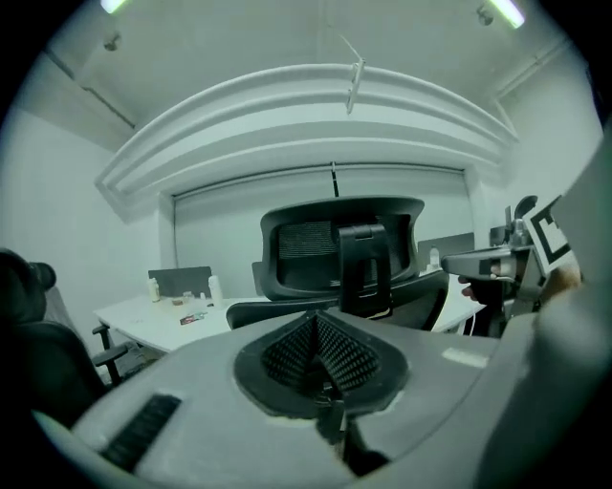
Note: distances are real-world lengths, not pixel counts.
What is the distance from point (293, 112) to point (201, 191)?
42.72 inches

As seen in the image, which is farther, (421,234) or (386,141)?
(421,234)

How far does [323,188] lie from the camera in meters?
1.193

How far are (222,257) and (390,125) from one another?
72.90 inches

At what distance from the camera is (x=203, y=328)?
533 millimetres

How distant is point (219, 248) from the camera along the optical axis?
118.6 centimetres

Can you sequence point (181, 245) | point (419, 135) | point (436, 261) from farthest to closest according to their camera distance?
1. point (181, 245)
2. point (419, 135)
3. point (436, 261)

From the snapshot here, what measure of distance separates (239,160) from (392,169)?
1.385 meters

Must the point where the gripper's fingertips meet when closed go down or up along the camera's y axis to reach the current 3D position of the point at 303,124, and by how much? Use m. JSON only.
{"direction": "up", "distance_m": 0.937}

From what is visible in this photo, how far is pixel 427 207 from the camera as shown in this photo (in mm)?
1208

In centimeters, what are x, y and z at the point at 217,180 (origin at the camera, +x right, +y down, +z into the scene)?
(-84.0, -58.0, 113.8)

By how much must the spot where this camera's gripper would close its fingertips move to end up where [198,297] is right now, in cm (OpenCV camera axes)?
(-86.4, 37.1, 81.0)

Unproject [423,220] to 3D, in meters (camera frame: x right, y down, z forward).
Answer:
(1.132, -0.227, 1.208)

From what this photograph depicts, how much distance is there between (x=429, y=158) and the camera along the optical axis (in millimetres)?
1067

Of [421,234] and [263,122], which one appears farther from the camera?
[421,234]

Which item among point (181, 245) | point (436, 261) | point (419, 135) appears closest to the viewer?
point (436, 261)

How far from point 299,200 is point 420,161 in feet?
4.257

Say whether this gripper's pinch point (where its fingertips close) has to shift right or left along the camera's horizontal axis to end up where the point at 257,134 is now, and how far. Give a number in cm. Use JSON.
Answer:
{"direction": "left", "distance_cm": 39.8}

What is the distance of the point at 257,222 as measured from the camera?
118.8cm

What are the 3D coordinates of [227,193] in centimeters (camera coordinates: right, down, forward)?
(-74.8, -45.4, 117.9)

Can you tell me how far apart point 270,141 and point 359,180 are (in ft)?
2.709

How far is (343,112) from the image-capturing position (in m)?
0.878

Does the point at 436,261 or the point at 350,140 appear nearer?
the point at 436,261

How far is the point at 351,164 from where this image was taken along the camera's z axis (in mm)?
1177

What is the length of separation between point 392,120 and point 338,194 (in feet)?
2.634

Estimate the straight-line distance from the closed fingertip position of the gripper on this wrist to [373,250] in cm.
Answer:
8.5

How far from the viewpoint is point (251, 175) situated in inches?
45.98
